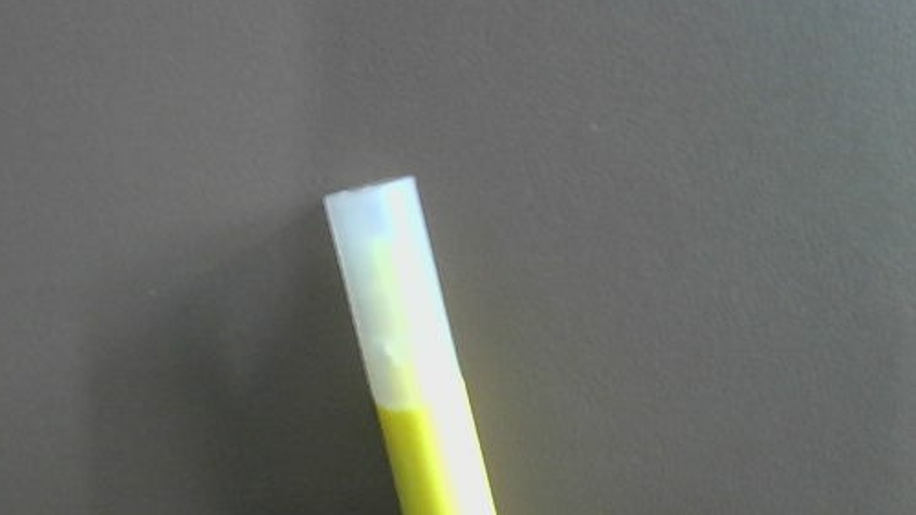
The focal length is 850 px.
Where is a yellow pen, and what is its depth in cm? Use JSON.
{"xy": [427, 449], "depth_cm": 13.3}
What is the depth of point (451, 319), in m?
0.15
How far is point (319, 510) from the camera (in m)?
0.15
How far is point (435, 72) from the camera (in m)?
0.15
